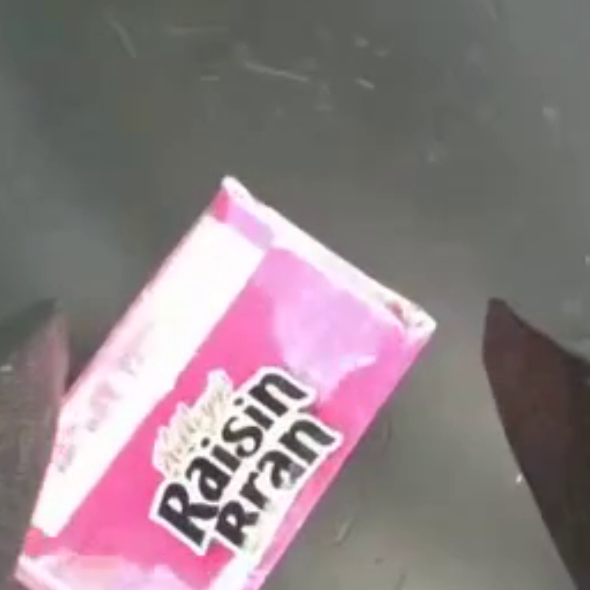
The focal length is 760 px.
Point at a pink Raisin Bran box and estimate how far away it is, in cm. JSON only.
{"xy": [261, 349], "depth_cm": 11.8}
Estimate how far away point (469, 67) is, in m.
0.254
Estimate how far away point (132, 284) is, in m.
0.241
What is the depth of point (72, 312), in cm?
24.0
